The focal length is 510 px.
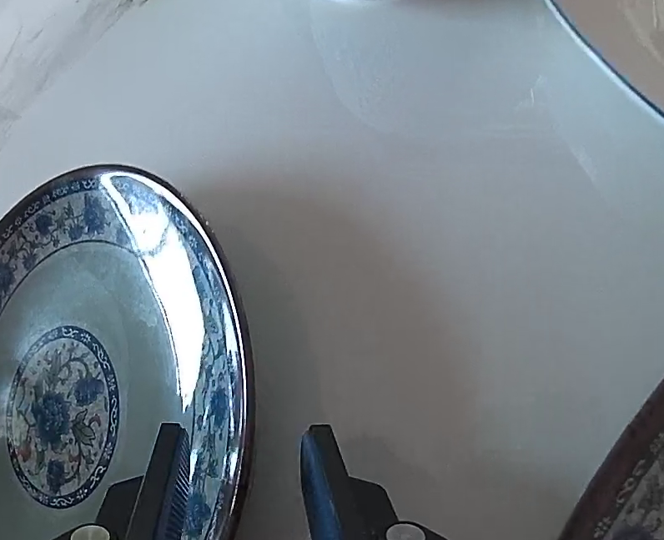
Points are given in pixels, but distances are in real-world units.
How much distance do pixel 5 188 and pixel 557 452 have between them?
0.301 metres

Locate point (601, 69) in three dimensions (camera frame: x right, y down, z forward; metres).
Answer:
(0.088, -0.064, 0.139)

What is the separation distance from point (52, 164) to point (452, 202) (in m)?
0.206

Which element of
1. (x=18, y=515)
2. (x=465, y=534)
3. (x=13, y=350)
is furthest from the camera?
(x=13, y=350)

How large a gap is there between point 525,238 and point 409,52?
0.079m

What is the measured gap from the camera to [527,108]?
0.145 meters

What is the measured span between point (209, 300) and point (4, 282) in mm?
126

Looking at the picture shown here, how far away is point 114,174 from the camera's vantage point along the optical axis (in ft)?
0.575

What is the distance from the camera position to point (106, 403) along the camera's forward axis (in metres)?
0.165

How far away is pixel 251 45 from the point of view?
203 mm

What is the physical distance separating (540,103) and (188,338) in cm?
13.3

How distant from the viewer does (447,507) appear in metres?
0.118

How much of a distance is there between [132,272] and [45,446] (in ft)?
0.262

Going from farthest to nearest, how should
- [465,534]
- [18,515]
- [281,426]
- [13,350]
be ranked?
[13,350]
[18,515]
[281,426]
[465,534]

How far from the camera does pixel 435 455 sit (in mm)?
124

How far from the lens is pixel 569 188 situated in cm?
13.3

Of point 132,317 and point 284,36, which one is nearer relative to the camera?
point 132,317

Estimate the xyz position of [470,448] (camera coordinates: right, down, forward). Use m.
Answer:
(0.036, 0.044, 0.122)

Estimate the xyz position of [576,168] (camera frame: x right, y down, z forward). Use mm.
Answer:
(71, -30, 134)

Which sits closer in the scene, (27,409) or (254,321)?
(254,321)

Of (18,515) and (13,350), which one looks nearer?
(18,515)

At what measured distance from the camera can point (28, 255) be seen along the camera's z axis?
200 mm

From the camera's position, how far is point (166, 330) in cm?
16.2
